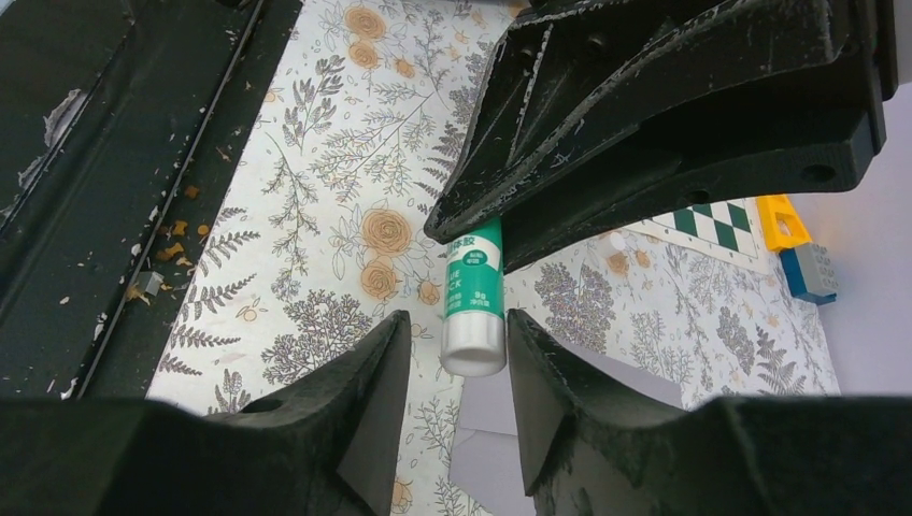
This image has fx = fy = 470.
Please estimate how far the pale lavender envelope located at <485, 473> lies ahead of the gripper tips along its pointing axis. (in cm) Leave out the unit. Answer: 1.2
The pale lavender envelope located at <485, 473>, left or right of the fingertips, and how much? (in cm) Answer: right 1.8
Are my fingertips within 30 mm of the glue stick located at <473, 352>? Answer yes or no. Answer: yes
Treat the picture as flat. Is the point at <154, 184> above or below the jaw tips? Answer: above
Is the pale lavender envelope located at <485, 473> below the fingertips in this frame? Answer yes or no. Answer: yes
